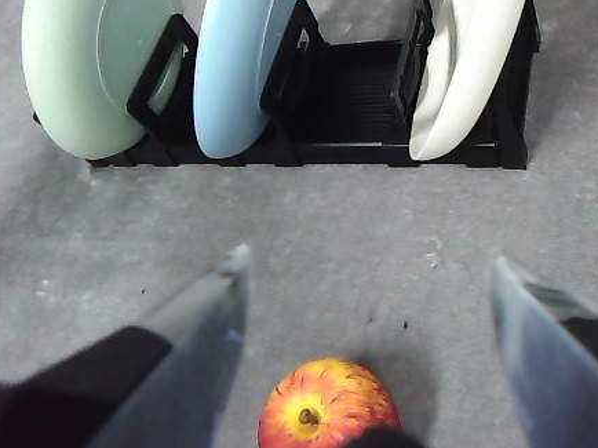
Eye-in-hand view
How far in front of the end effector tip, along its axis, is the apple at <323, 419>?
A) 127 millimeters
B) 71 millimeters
A)

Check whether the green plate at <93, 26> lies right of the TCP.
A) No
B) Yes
A)

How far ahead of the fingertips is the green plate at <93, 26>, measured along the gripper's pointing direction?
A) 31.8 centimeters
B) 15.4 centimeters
A)

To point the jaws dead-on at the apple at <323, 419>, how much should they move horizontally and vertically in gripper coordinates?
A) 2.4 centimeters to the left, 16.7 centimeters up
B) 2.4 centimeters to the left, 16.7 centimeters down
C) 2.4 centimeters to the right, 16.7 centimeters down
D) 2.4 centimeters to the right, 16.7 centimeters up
B)

